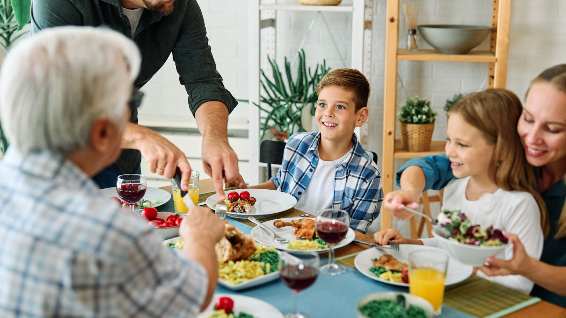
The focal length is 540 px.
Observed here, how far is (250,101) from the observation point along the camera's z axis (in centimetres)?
341

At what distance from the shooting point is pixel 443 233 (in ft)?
4.40

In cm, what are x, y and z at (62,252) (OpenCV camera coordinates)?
(-32, 14, 79)

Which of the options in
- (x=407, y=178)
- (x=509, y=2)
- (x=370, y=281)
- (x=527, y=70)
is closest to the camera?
(x=370, y=281)

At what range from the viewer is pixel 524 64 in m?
3.40

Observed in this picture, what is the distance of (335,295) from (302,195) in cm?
105

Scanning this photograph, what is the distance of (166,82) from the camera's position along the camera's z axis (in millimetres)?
4305

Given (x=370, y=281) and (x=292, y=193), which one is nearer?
(x=370, y=281)

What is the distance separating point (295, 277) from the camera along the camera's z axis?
117 cm

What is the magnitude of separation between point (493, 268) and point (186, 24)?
1.65m

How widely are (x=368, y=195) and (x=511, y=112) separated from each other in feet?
2.50

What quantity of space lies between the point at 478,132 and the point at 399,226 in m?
2.30

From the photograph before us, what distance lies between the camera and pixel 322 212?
1498 millimetres

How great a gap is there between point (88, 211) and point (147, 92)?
3.65 m

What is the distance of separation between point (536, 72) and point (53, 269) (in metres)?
3.31

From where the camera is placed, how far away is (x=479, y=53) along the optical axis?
3156 mm

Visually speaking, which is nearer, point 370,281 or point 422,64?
point 370,281

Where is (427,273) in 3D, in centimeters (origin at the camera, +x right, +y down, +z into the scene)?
(34, 27, 126)

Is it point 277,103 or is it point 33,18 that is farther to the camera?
point 277,103

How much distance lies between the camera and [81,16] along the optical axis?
2.07 meters

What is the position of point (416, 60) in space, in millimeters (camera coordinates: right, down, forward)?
(872, -644, 3557)

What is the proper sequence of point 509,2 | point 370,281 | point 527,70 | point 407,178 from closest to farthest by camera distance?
point 370,281, point 407,178, point 509,2, point 527,70

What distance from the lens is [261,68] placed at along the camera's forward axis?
380 cm
